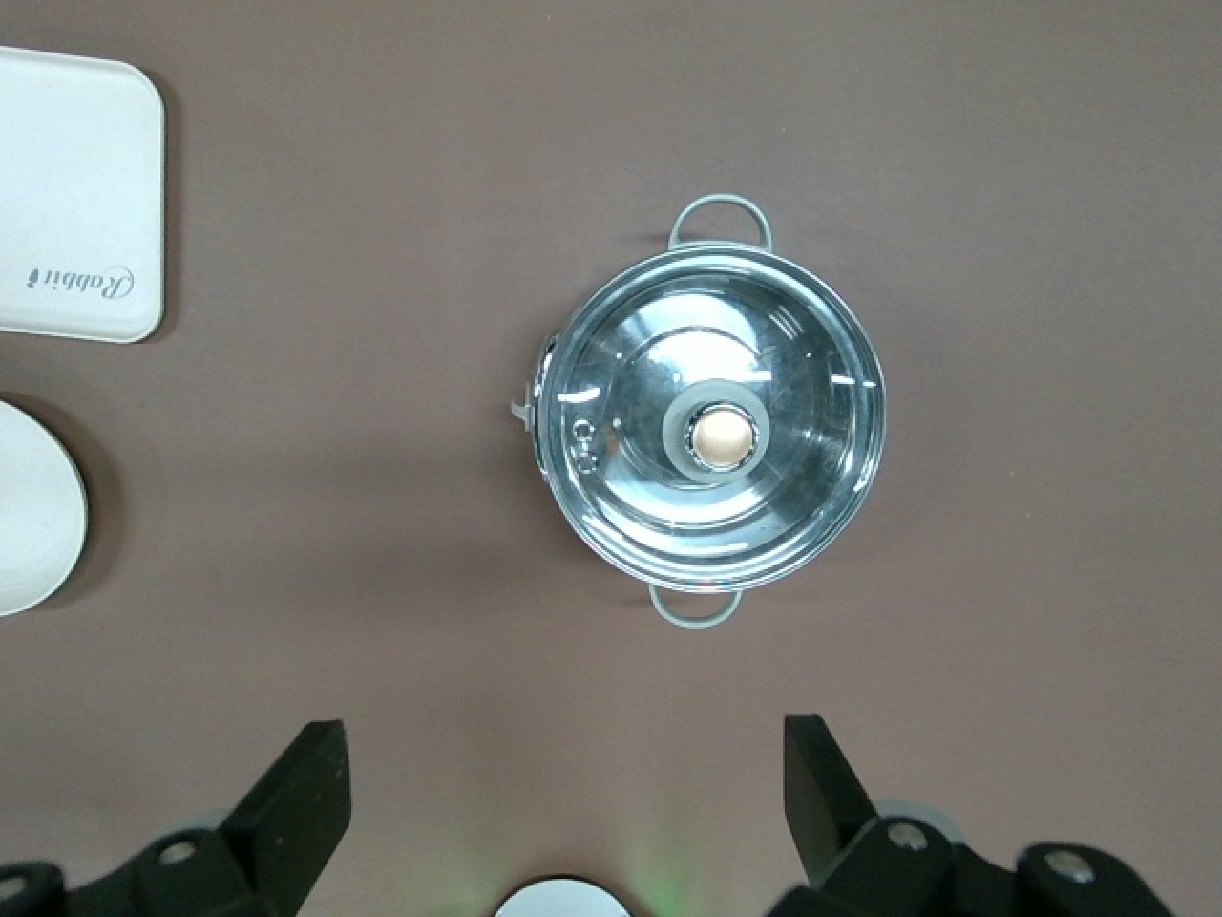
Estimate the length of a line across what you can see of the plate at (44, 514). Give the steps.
Physical size ~ 15.1 cm
Opposite edges: (43, 428), (43, 600)
Apparent size = 600 - 428 = 172 px
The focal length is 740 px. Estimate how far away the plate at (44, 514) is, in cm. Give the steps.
Depth = focal length * physical size / apparent size = 740 * 15.1 / 172 = 65.0 cm
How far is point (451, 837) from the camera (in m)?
0.699
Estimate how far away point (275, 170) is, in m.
0.597
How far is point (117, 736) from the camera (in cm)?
67.9
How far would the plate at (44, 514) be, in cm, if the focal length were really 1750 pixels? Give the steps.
Depth = focal length * physical size / apparent size = 1750 * 15.1 / 172 = 153.6 cm
